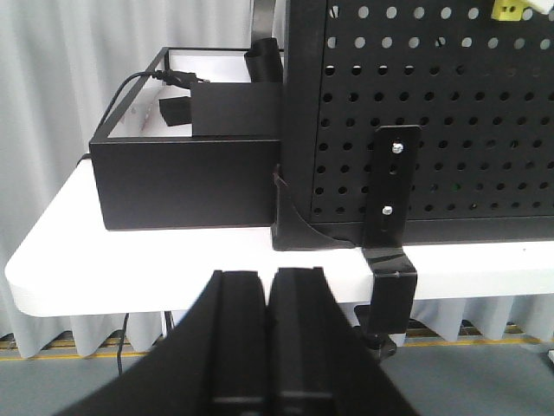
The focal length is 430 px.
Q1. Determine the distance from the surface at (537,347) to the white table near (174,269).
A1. ~145.1 centimetres.

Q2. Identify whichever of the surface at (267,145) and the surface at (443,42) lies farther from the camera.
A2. The surface at (267,145).

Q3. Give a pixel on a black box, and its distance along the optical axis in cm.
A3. (186,178), 31.1 centimetres

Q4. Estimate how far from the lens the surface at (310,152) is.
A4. ~27.7 centimetres.

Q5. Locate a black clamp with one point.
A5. (390,260)

